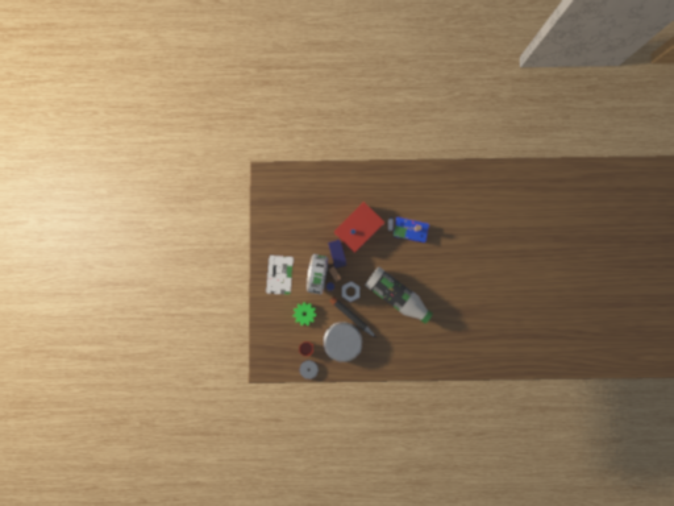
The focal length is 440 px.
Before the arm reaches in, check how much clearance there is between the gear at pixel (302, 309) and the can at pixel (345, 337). 0.04 m
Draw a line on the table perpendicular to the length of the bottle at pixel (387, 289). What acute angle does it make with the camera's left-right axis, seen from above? 51°
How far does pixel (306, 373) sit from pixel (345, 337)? 0.12 m
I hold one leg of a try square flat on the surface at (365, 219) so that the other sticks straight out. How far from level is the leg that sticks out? 90°
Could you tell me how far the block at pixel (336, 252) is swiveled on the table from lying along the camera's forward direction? 14°
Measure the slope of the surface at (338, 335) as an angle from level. 0°
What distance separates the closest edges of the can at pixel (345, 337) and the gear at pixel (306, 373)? 0.04 m
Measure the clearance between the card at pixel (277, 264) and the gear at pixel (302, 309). 0.03 m
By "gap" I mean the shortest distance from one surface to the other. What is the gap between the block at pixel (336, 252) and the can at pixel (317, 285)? 0.01 m
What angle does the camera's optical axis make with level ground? 84°
